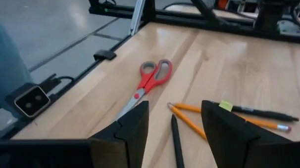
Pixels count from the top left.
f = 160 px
**Question:** Depth to the scissors at (x=151, y=81), please. [millimetres] A rough figure will do.
**Answer:** 323 mm

**Question:** side-to-side offset of the black pen at (x=175, y=140) from fingertips
[millimetres] A rough figure will do.
**Answer:** right by 14 mm

**Question:** Estimate the left/right move needed to align the gripper with the scissors at (x=151, y=81). [millimetres] A rough figure will do.
**Answer:** left by 27 mm

